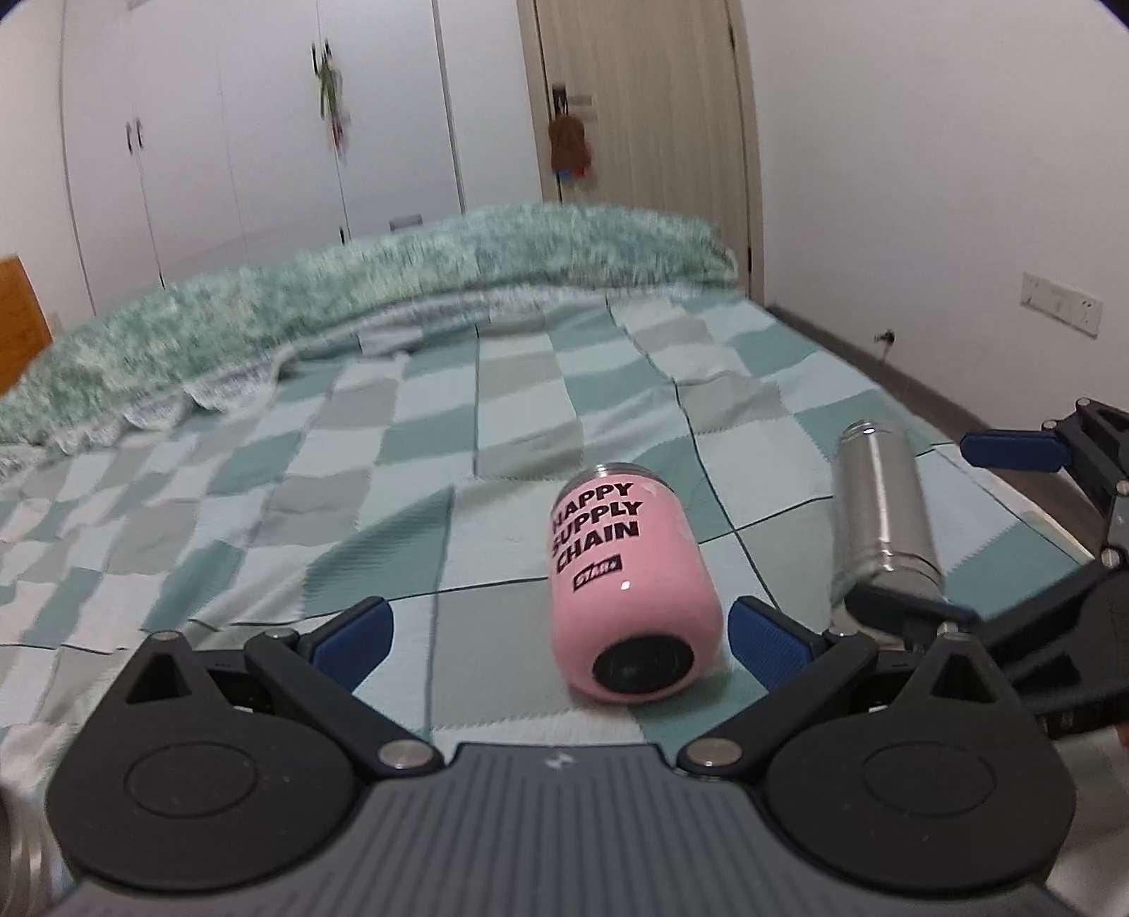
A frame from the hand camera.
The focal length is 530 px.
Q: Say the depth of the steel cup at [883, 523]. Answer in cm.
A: The steel cup at [883, 523] sits about 24.3 centimetres away.
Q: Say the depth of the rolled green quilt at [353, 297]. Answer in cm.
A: The rolled green quilt at [353, 297] sits about 77.1 centimetres away.
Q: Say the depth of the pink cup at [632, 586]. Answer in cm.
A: The pink cup at [632, 586] sits about 21.8 centimetres away.
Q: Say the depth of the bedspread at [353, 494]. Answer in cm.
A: The bedspread at [353, 494] sits about 43.9 centimetres away.
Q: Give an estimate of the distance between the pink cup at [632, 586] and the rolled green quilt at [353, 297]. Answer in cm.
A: About 74.0 centimetres, straight-line.
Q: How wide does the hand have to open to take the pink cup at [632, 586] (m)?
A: About 0.075 metres, judging by the image.
